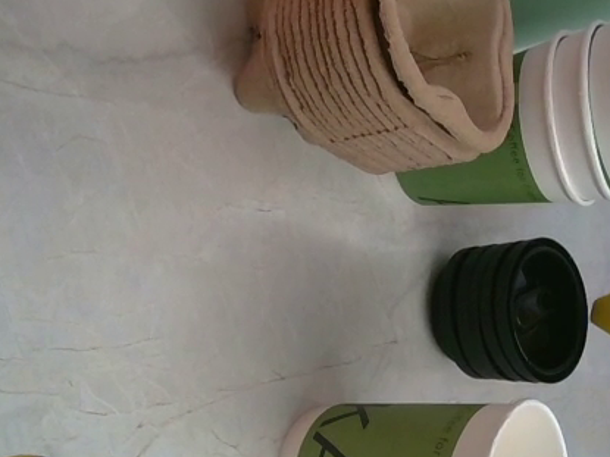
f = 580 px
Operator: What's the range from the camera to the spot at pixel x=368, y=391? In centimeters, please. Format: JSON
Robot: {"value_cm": 32.0}
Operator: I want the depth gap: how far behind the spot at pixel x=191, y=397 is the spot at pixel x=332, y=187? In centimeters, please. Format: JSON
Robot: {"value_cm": 7.8}
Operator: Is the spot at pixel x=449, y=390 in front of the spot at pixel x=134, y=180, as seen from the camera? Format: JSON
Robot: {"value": false}
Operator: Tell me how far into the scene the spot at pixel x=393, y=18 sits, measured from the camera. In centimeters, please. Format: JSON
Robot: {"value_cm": 18.8}
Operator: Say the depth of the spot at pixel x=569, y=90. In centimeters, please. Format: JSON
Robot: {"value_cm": 25.4}
